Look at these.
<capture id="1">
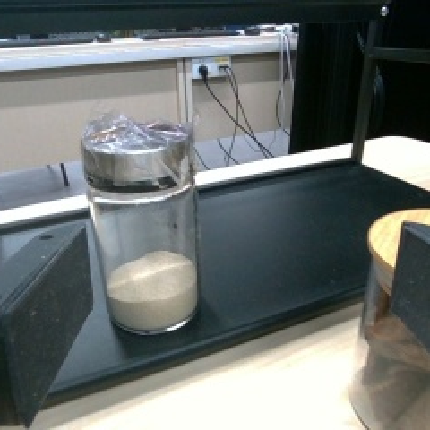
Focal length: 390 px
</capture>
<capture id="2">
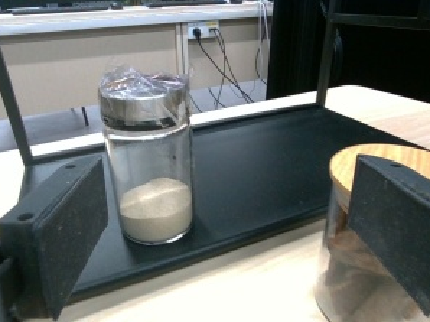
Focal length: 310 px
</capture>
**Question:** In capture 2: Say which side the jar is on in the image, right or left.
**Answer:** left

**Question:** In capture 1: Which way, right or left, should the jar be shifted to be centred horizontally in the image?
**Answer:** right

